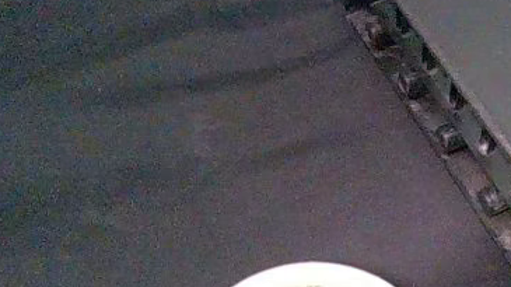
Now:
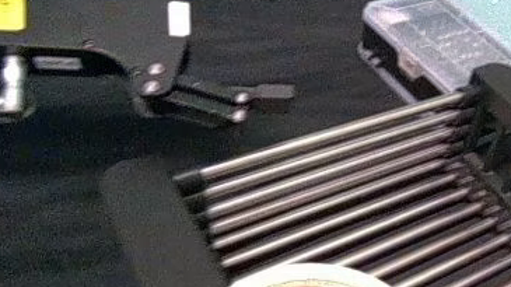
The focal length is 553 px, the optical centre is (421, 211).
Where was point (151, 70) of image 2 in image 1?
out of view
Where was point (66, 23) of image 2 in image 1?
out of view
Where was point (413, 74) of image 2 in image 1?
out of view
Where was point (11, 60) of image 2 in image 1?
out of view
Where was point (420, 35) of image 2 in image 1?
out of view
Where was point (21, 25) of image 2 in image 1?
out of view
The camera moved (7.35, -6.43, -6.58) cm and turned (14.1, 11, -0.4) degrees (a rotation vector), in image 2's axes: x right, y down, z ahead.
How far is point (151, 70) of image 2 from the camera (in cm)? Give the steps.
Same point in image 1: out of view, so can't triangulate
Estimated depth ≈ 27.2 cm
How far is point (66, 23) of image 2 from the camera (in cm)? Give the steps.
Same point in image 1: out of view, so can't triangulate
Estimated depth ≈ 26.7 cm
